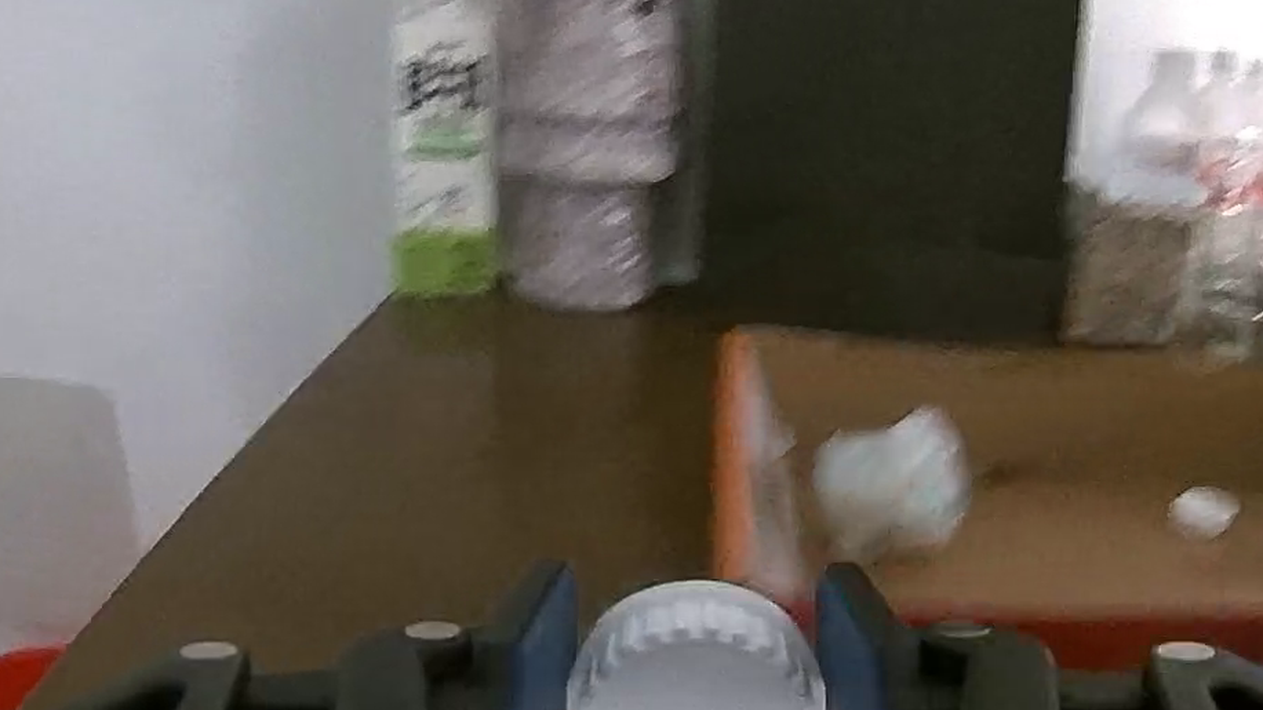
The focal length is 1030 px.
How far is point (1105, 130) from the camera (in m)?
0.788
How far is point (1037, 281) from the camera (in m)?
0.711
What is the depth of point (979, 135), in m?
0.683
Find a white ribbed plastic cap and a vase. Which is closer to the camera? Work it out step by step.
White ribbed plastic cap: at (696, 688), depth ≈ 13.0 cm
Vase: at (582, 42), depth ≈ 66.7 cm
Comparison: 13.0 < 66.7
Closer: white ribbed plastic cap
